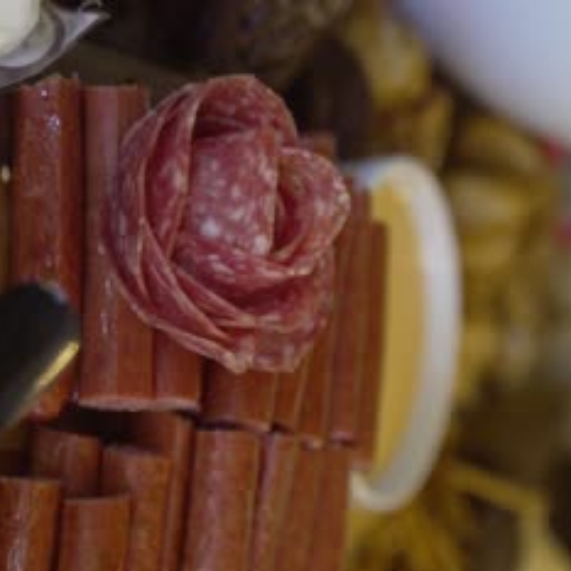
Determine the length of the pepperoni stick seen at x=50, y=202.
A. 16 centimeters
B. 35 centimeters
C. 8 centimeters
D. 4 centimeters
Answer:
C. 8 centimeters
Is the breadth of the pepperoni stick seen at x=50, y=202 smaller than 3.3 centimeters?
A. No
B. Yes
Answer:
B. Yes
